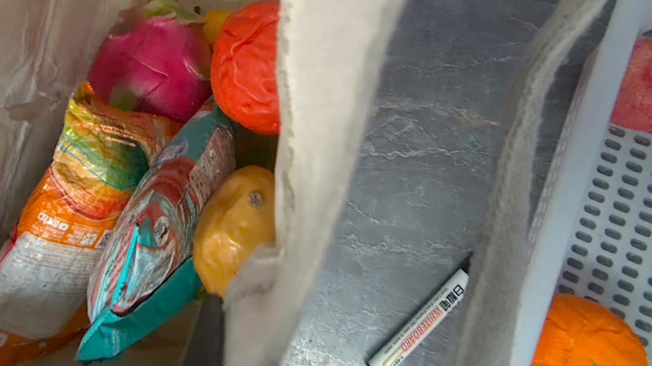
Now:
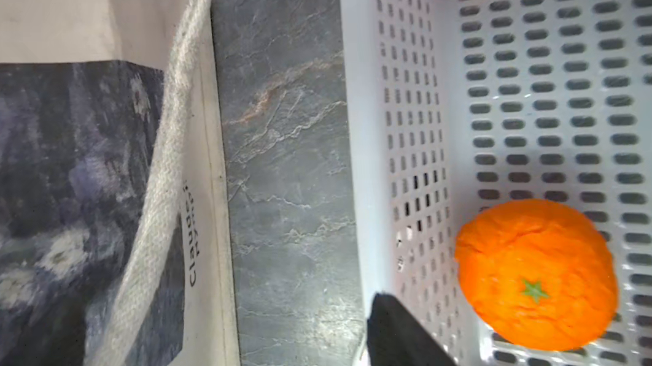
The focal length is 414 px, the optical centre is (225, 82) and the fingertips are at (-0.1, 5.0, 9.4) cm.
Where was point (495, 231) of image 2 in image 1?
[580, 319]
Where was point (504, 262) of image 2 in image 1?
[581, 344]
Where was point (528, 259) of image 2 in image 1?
[602, 350]
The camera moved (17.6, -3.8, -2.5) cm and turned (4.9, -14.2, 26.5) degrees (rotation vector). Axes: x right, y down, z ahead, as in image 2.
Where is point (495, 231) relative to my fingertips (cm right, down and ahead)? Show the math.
Same point in image 1: (580, 319)
Lens distortion: small
Without the rotation = (580, 319) rotated by (-4.9, 14.2, -26.5) degrees = (959, 170)
Disparity in x = 959 - 495 = 464 px
Pixels from centre = 959 - 225 = 734 px
Depth = (focal length * move right - pixels from centre * move ahead) / disparity = (414 * 17.6 - 734 * (-2.5)) / 464 = (7286.4 - (-1835)) / 464 = 9121.4 / 464 = 19.7 cm
Right of the camera: about 12.9 cm
Down from the camera: about 6.7 cm
Offset = (right, down, depth) - fingertips = (12.9, 6.7, 19.7) - (-0.1, 5.0, 9.4) = (13.0, 1.7, 10.3) cm
Would the fingertips close on that exact spot? no
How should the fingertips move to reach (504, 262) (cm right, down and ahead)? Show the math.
Same point in image 1: (581, 344)
Lens distortion: small
Without the rotation = (581, 344) rotated by (-4.9, 14.2, -26.5) degrees = (985, 203)
Disparity in x = 985 - 504 = 481 px
Pixels from centre = 985 - 225 = 760 px
Depth = (focal length * move right - pixels from centre * move ahead) / disparity = (414 * 17.6 - 760 * (-2.5)) / 481 = (7286.4 - (-1900)) / 481 = 9186.4 / 481 = 19.1 cm
Right of the camera: about 12.9 cm
Down from the camera: about 7.8 cm
Offset = (right, down, depth) - fingertips = (12.9, 7.8, 19.1) - (-0.1, 5.0, 9.4) = (13.0, 2.8, 9.7) cm
Would the fingertips close on that exact spot? no
